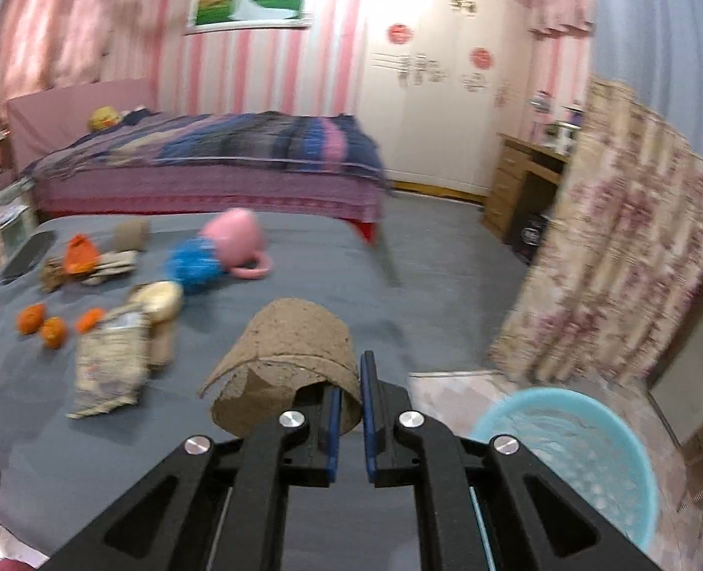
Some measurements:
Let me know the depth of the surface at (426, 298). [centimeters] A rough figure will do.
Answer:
Roughly 129 centimeters from the viewpoint.
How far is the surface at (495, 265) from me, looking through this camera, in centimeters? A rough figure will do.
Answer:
Its depth is about 167 centimeters.
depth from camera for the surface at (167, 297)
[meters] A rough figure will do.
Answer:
It's roughly 0.30 meters from the lens.
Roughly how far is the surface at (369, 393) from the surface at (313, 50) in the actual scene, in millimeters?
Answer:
3281 millimeters
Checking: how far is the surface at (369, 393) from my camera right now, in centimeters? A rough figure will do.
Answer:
Close to 9 centimeters.
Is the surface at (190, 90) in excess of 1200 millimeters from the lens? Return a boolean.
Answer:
True
